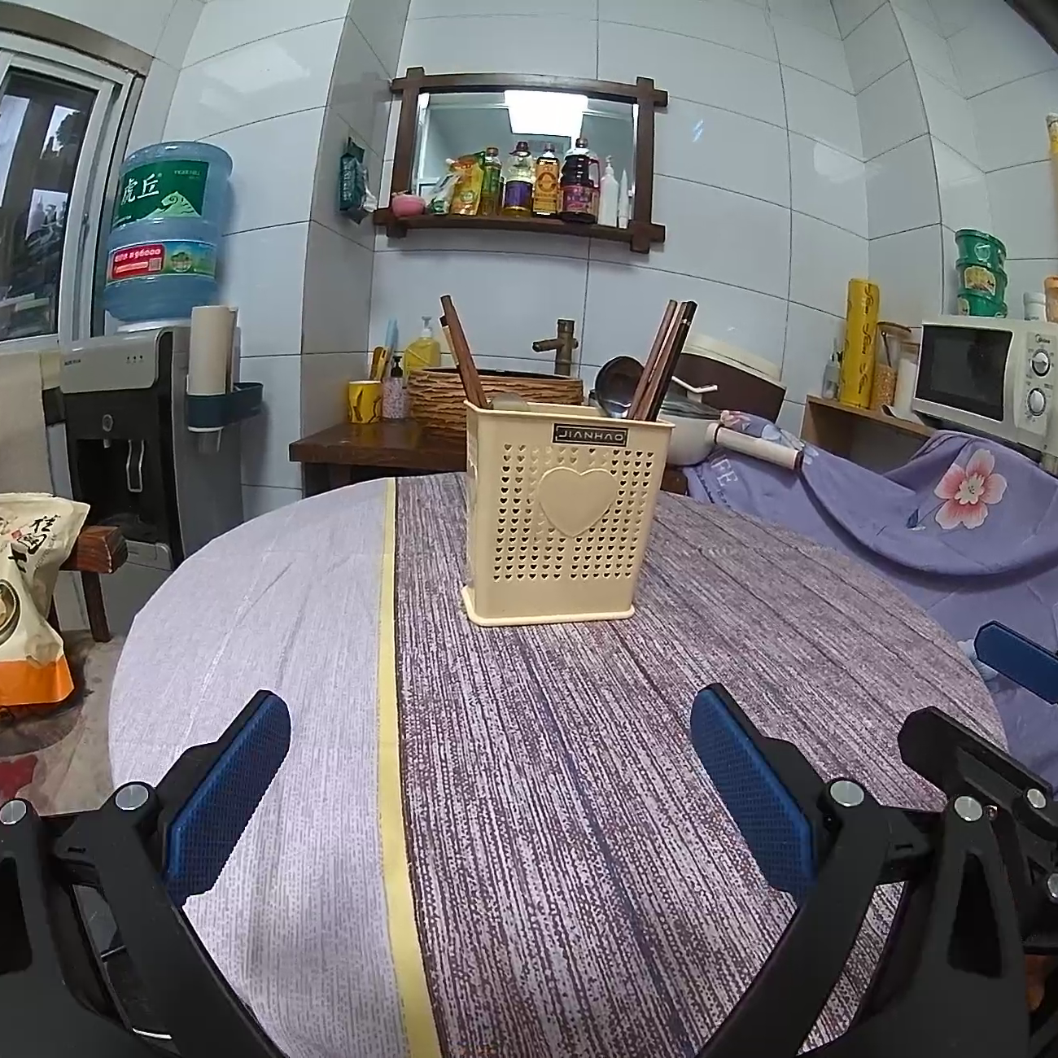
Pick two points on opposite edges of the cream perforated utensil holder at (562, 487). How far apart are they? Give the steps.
True span ≈ 13.5 cm
Edges: (467, 513), (652, 516)
Apparent span = √((652 − 467)² + (516 − 513)²) = 185 px
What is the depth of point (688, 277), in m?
1.145
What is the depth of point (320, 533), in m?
0.494
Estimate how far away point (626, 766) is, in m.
0.236
